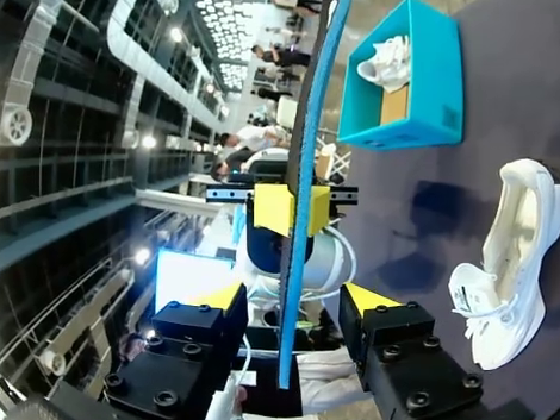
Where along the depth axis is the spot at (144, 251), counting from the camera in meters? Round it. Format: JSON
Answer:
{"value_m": 6.5}
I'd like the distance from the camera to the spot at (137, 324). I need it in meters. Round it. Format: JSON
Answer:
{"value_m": 5.8}
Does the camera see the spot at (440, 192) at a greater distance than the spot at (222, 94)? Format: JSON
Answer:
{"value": false}
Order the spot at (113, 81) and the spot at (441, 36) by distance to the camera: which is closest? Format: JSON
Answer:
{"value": "spot at (441, 36)"}
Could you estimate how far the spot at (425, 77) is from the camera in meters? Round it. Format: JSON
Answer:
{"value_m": 0.3}
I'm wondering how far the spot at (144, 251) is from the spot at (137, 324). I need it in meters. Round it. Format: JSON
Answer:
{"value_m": 2.2}
